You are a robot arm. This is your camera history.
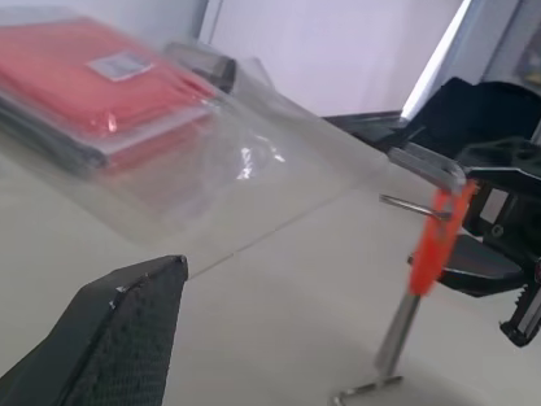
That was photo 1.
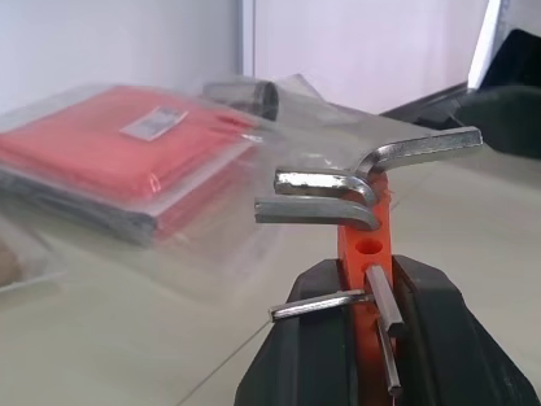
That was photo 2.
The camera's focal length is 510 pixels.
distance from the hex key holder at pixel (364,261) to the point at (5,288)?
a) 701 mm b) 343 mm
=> b)
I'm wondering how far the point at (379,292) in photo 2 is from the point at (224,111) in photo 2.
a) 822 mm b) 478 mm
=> b)
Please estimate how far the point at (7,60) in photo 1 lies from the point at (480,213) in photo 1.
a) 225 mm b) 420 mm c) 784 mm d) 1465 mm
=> b)
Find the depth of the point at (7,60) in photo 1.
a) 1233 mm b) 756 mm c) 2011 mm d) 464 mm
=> d)
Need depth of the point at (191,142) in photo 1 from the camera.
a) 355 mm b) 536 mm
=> b)
